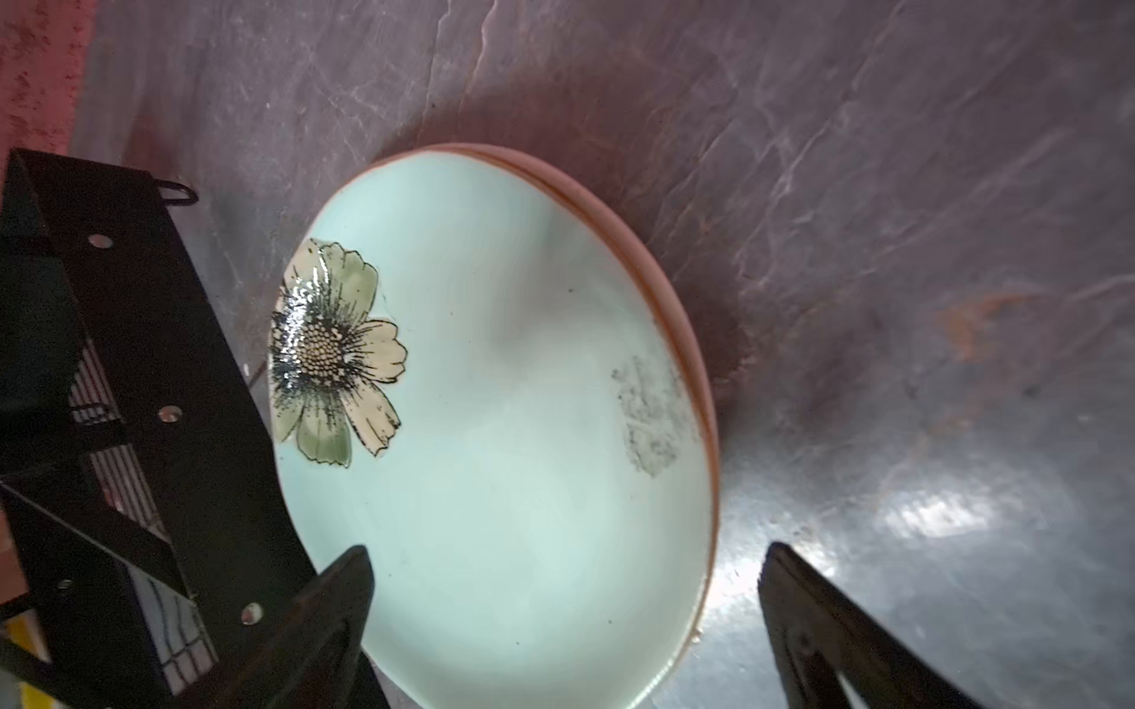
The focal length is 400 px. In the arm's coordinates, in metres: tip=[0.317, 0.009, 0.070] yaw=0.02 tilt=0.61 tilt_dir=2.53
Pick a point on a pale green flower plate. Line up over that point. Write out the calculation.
Pale green flower plate: at (490, 429)
Where the gripper would land: (616, 498)
Error right in the picture ≈ -0.054 m
Error up in the picture ≈ 0.012 m
Picture right, in the arm's axes = (cos(yaw), sin(yaw)) = (cos(0.02), sin(0.02)) = (1.000, 0.020)
Picture up, in the arm's axes = (-sin(yaw), cos(yaw)) = (-0.020, 1.000)
Move = error right × picture right + error up × picture up = -0.054 × (1.000, 0.020) + 0.012 × (-0.020, 1.000) = (-0.054, 0.011) m
Goal = tip + move = (0.317, 0.009) + (-0.054, 0.011) = (0.263, 0.020) m
Distance to move = √((-0.054)² + 0.011²) = 0.055 m
Lined up before the move (within 0.02 m)? 0.055 ≥ 0.02, so no
